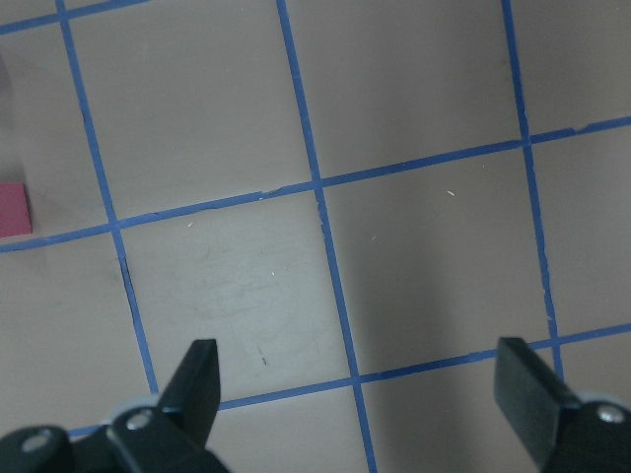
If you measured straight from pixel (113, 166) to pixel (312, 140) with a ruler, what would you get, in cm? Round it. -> 23cm
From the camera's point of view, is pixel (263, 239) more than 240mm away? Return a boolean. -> true
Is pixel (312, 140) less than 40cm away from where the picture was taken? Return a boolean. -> false
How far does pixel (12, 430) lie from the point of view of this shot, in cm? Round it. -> 55cm
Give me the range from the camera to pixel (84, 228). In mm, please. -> 535mm
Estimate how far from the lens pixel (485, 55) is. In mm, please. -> 520mm
